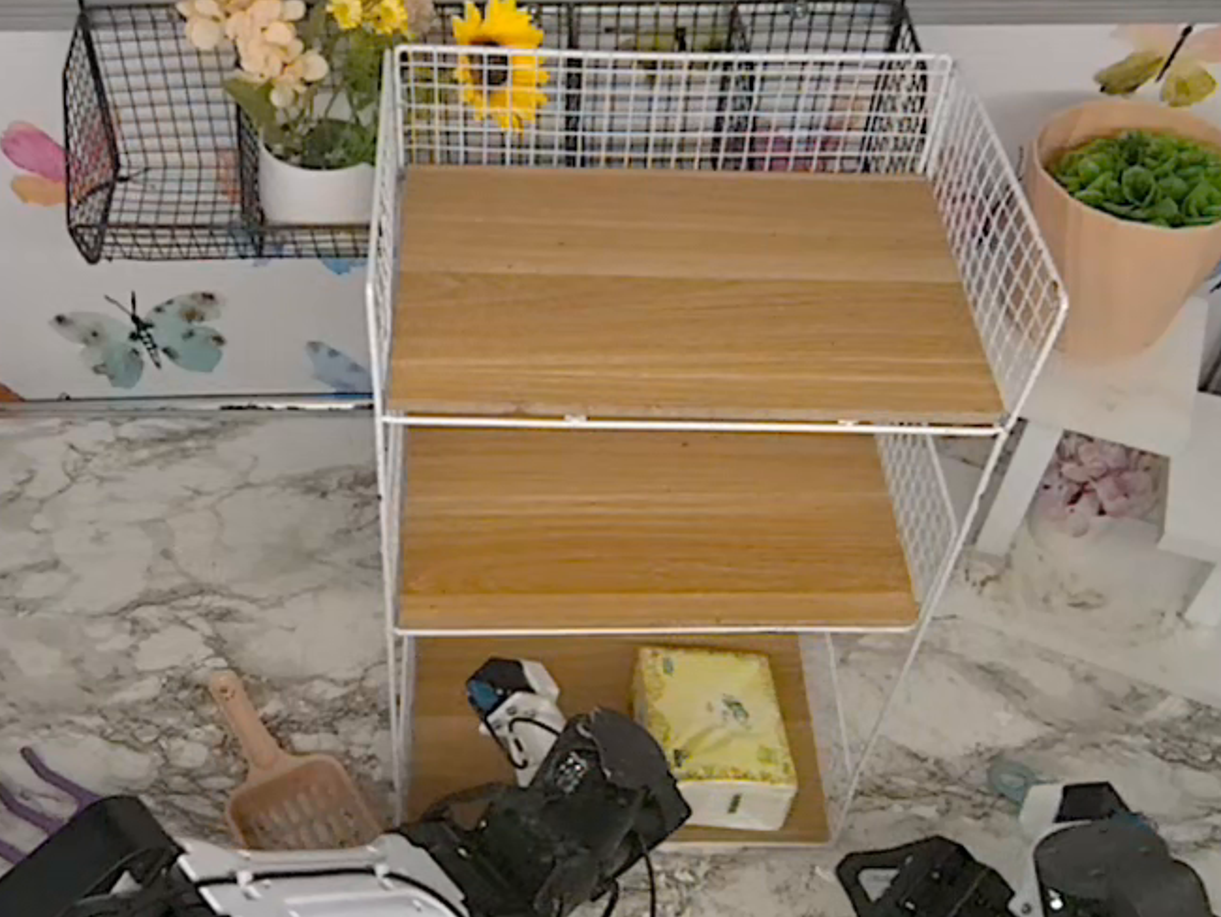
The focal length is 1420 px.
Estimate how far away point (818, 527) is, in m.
0.83
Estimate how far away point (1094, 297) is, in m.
0.89
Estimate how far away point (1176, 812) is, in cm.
99.1
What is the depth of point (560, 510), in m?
0.84
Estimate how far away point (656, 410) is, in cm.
66.3
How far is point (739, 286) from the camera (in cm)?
71.9
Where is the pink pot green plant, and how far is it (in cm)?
(1135, 215), 85.2 cm
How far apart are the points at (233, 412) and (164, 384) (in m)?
0.07
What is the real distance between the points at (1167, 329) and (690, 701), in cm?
40.4
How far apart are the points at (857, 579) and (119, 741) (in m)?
0.54
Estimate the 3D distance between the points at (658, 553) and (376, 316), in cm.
26.4
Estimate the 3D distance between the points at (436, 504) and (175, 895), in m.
0.37
